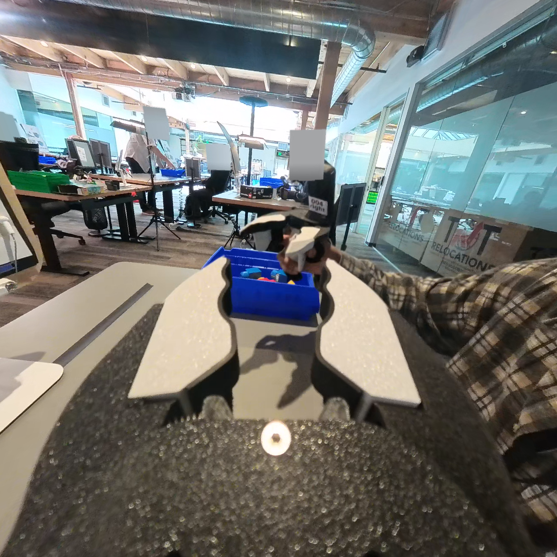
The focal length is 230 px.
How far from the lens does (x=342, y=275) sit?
11.2 centimetres

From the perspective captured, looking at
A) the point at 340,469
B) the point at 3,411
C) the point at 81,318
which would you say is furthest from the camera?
the point at 81,318

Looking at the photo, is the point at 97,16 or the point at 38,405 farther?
the point at 97,16

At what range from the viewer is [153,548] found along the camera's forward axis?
36 mm

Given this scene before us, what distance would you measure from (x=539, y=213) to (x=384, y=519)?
251.6 centimetres

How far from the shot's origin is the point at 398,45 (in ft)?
12.754

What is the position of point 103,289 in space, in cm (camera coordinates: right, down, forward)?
(-45.8, 3.0, 61.0)

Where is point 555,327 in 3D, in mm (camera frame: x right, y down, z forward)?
(342, 61, 288)

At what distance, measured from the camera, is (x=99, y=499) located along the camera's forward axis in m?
0.041

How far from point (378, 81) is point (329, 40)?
95.52 inches

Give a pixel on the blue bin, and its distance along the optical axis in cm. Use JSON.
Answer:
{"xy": [272, 294], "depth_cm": 55.4}

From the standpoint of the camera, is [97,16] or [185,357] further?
[97,16]

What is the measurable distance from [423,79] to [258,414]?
4418 millimetres

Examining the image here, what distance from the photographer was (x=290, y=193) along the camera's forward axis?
208.0 cm

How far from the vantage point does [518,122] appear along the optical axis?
186.9 centimetres

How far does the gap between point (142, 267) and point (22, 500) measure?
613 millimetres

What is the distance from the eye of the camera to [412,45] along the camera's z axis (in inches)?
136.52

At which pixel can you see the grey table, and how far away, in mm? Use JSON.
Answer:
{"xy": [99, 307], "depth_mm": 540}

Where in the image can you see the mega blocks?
(255,273)

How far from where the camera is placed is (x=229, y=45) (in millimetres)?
3239
